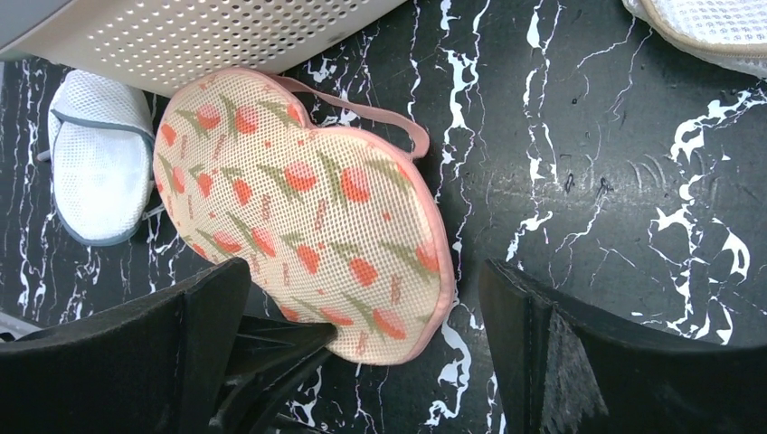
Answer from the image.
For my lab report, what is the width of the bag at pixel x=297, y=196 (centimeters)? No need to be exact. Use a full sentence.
The width across the bag at pixel x=297, y=196 works out to 18 centimeters.
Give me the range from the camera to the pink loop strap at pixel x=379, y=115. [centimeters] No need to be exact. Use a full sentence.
The pink loop strap at pixel x=379, y=115 appears at a camera distance of 33 centimeters.
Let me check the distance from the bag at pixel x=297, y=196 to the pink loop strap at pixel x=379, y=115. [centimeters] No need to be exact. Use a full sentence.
The vector from the bag at pixel x=297, y=196 to the pink loop strap at pixel x=379, y=115 has a length of 10 centimeters.
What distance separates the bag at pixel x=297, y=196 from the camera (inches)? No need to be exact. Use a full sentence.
The depth of the bag at pixel x=297, y=196 is 11 inches.
